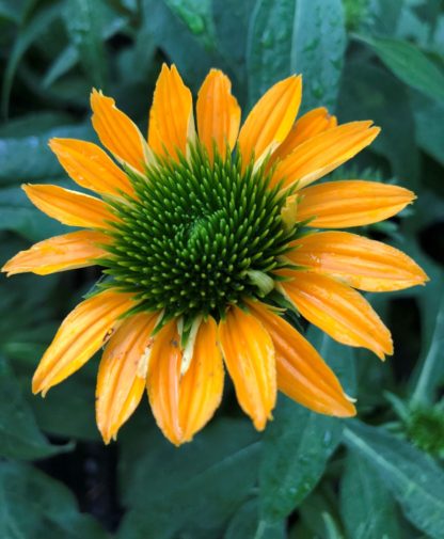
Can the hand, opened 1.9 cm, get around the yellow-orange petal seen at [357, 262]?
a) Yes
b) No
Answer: a) Yes
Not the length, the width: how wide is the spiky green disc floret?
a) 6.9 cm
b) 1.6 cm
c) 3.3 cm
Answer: c) 3.3 cm
